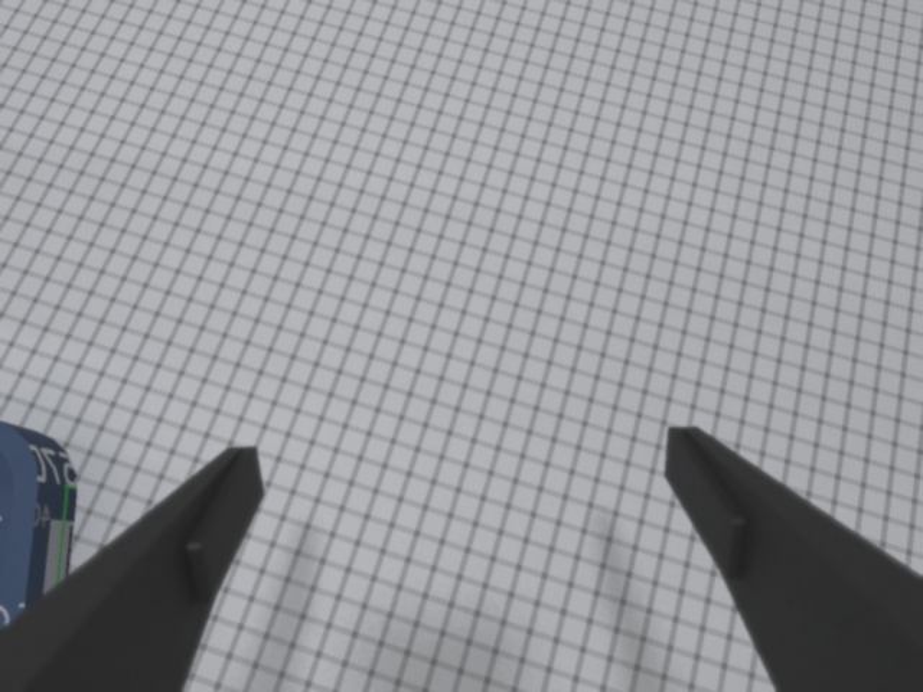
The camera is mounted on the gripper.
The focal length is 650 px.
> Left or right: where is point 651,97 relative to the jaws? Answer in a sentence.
For point 651,97, it's right.
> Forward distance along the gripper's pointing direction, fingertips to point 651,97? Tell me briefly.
Around 17.7 cm to go.
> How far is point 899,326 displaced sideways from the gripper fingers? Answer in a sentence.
My estimate is 16.6 cm right.
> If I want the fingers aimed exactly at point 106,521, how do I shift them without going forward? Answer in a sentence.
The offset is 11.8 cm left and 6.4 cm down.
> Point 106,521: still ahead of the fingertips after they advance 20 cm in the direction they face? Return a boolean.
false
